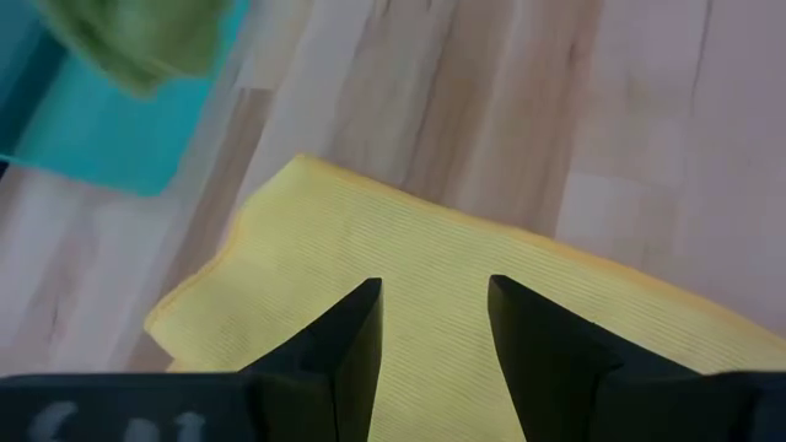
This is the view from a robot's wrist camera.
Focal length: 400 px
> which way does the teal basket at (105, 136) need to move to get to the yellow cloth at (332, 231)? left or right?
Right.
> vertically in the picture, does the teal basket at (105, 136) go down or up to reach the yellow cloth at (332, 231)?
Down.
